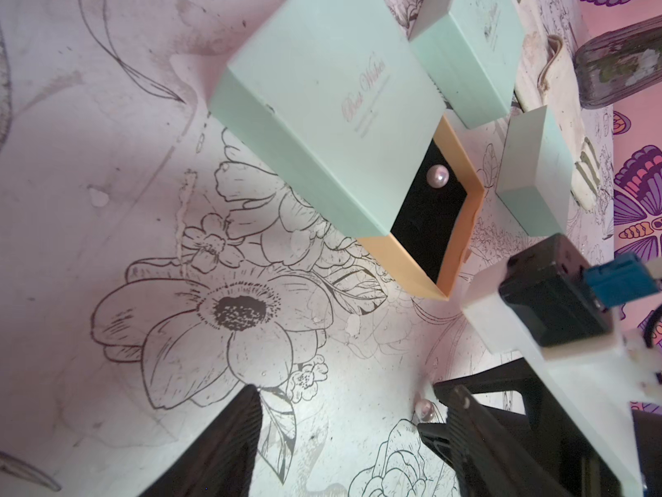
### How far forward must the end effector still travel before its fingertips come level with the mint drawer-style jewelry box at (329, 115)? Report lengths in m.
0.067 metres.

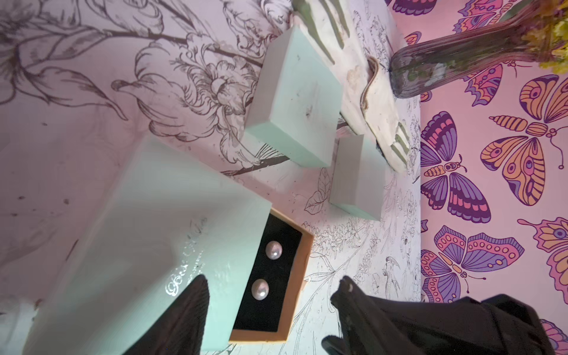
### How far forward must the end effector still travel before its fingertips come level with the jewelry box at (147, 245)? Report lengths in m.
0.010 metres.

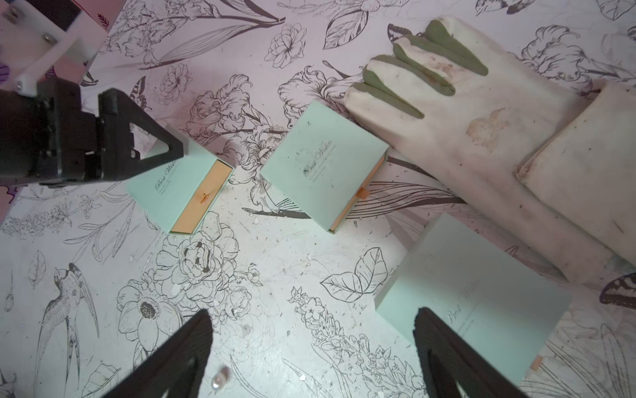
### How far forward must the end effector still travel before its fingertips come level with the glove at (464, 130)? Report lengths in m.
0.153 metres.

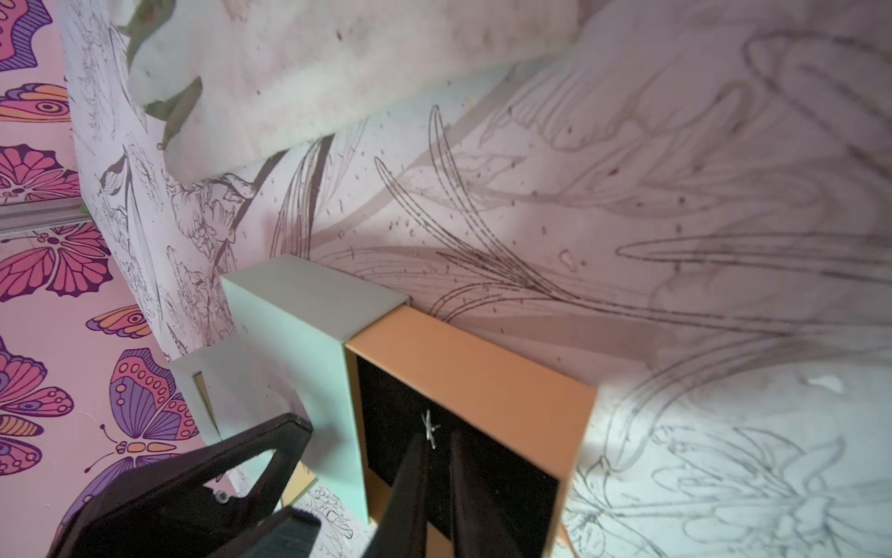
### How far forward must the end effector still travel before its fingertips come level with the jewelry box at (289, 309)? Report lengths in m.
0.040 metres.

